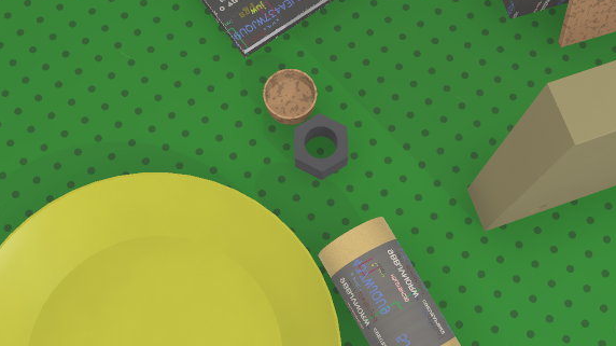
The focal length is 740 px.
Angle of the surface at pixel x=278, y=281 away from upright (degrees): 58
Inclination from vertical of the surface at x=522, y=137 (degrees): 0
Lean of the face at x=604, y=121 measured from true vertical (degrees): 90
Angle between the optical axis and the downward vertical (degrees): 18
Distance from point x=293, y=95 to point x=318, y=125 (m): 0.033
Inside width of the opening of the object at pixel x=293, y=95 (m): 0.031
